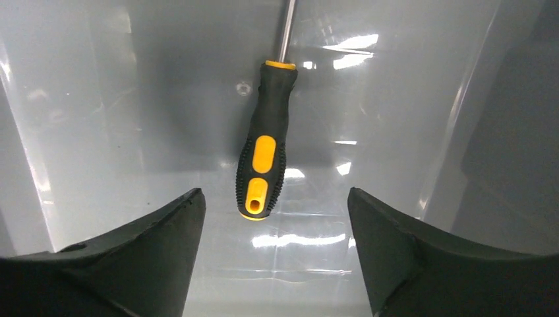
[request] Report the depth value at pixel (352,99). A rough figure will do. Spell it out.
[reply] One hundred sixty millimetres.
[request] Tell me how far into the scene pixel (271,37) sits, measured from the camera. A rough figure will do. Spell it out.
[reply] One hundred forty-six millimetres.
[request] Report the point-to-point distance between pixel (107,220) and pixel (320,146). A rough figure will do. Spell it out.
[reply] One hundred forty-six millimetres.
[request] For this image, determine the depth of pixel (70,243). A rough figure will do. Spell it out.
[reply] One hundred ninety millimetres.
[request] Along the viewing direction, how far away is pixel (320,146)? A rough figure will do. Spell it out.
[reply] One hundred seventy-one millimetres.
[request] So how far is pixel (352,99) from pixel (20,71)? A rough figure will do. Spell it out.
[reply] One hundred seventy-six millimetres.
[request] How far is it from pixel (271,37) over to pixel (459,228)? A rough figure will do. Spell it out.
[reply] One hundred sixty-three millimetres.
